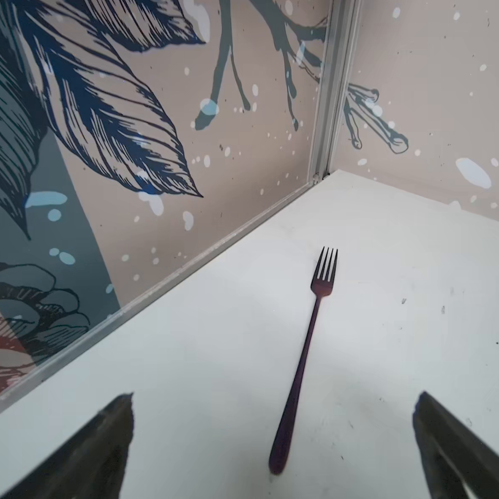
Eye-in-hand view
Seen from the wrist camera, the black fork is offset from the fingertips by 27 millimetres right.
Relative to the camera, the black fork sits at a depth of 250 millimetres.
